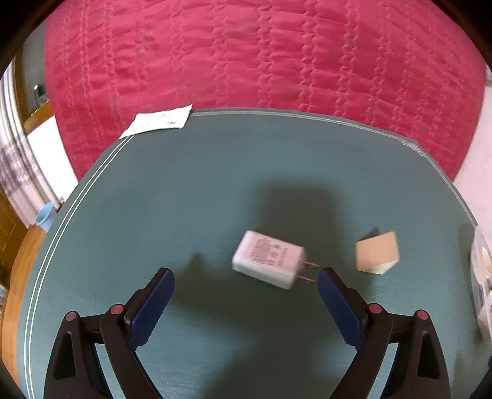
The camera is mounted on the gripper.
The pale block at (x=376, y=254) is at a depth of 12.9 centimeters.
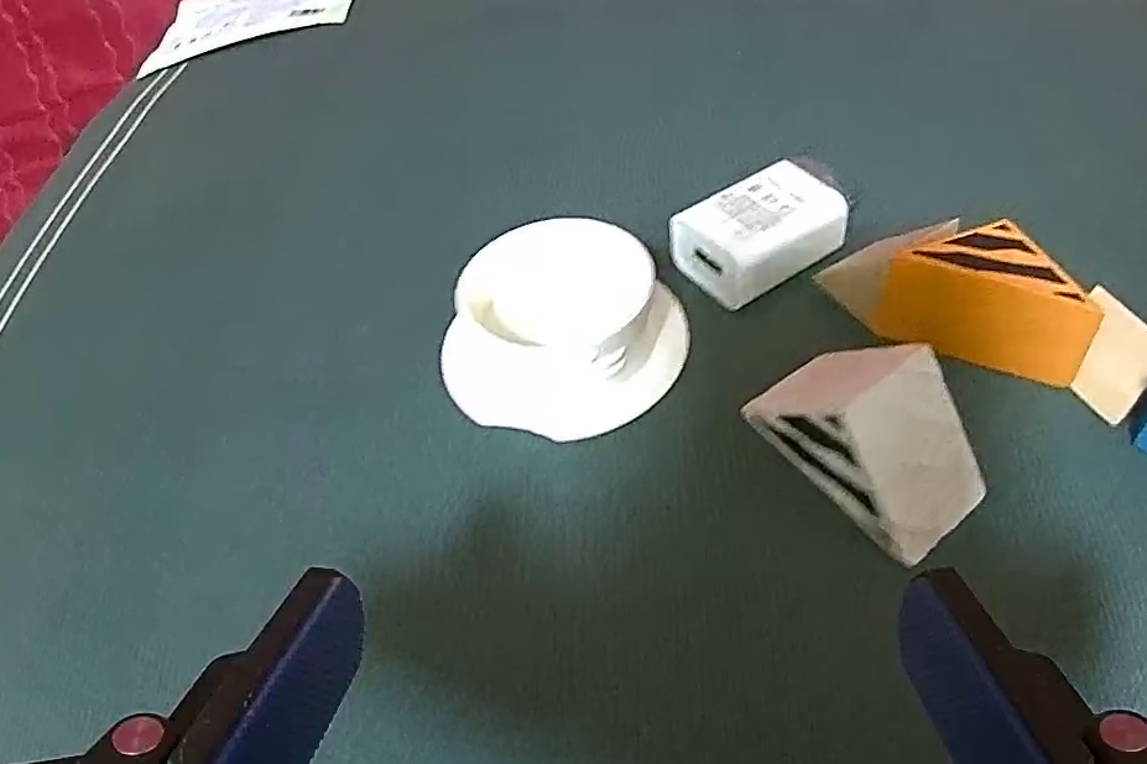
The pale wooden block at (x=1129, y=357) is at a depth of 17.5 centimeters.
